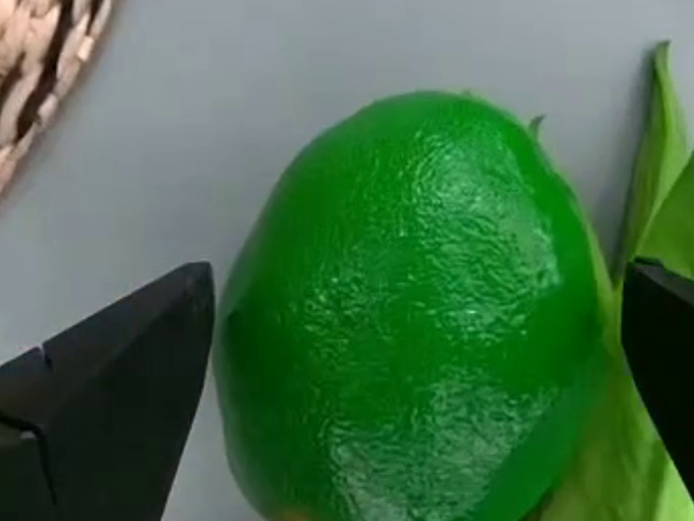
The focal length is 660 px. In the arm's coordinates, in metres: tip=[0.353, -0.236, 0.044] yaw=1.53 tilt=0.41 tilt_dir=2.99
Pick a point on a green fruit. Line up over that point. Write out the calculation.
Green fruit: at (414, 322)
Going straight down, the gripper lands at: (432, 294)
Error right in the picture ≈ -0.004 m
Error up in the picture ≈ -0.003 m
Picture right, in the arm's axes = (cos(yaw), sin(yaw)) = (cos(1.53), sin(1.53)) = (0.041, 0.999)
Picture up, in the arm's axes = (-sin(yaw), cos(yaw)) = (-0.999, 0.041)
Move = error right × picture right + error up × picture up = -0.004 × (0.041, 0.999) + (-0.003) × (-0.999, 0.041) = (0.003, -0.004) m
Target = tip + move = (0.353, -0.236) + (0.003, -0.004) = (0.356, -0.240) m
Distance to move = √(0.003² + (-0.004)²) = 0.005 m
Lined up already (within 0.02 m)? 0.005 < 0.02, so yes
